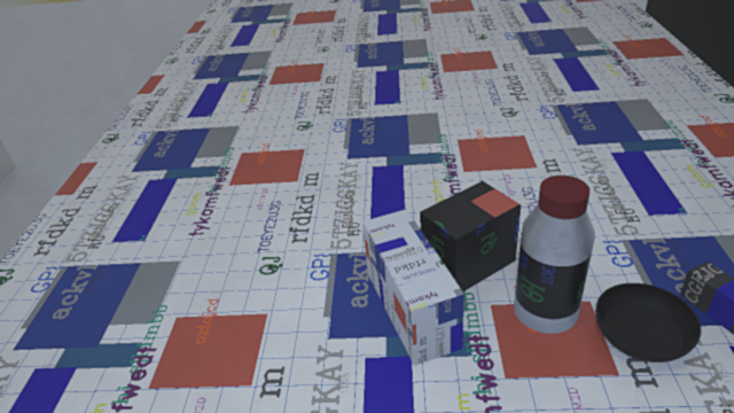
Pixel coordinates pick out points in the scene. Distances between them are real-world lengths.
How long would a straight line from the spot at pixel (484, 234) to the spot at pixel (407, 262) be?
3in
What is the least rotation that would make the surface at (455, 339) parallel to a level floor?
90°
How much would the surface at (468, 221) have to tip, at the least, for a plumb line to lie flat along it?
90°
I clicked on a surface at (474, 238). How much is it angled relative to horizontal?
89°
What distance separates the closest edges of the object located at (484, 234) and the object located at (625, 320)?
3in
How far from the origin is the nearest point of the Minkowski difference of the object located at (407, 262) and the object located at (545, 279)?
2in
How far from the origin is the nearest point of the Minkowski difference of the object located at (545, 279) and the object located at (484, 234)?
1in
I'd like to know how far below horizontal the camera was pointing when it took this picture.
37°
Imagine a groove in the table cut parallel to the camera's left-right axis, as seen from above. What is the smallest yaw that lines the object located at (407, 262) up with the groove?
71°
